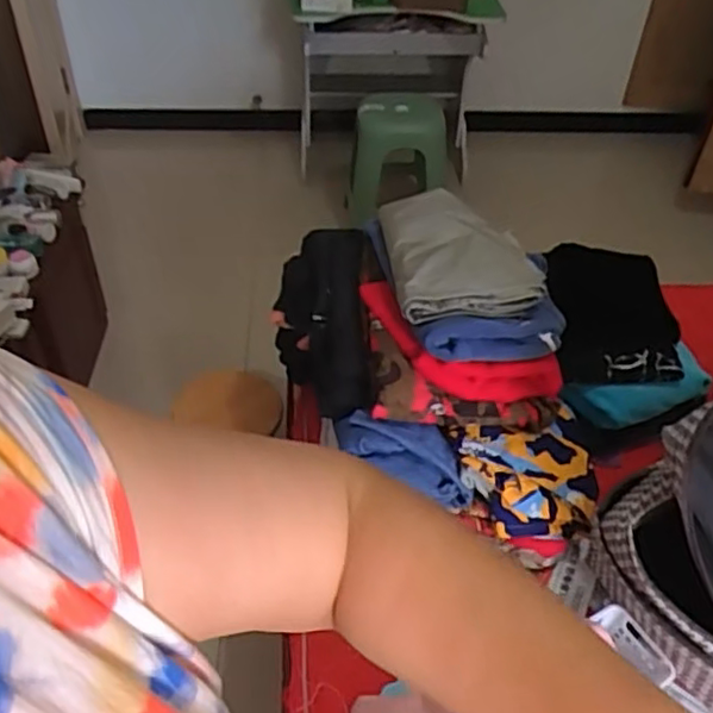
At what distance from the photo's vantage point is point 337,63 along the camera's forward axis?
8.521 feet

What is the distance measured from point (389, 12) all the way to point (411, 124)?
1.350 feet

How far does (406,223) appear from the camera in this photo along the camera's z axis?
133.6 cm

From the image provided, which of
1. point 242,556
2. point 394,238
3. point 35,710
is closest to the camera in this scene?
point 35,710

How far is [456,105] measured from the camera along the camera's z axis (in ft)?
9.083

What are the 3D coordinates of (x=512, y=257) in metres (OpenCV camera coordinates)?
(0.277, -0.176, 1.302)

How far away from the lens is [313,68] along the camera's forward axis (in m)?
2.713

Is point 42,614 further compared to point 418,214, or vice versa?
point 418,214

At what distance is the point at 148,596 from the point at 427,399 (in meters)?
0.949

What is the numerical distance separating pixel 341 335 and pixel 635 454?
58.3 centimetres

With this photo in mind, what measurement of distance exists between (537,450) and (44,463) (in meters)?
1.068

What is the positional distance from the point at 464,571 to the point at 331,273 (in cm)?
114.4

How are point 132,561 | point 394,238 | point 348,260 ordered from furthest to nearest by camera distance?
point 348,260, point 394,238, point 132,561

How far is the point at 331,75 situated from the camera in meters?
2.787

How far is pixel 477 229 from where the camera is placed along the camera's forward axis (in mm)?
1333

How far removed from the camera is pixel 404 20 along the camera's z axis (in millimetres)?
2384

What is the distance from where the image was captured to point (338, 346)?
137.3cm

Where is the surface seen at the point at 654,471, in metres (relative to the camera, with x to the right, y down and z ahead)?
(0.457, 0.177, 1.131)

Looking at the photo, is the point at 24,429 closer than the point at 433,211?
Yes

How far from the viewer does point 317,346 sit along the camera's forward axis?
4.720ft

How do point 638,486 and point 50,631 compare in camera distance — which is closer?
point 50,631

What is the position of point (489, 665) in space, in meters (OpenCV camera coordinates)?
(0.062, 0.145, 0.346)

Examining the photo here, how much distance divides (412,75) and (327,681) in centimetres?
222.6
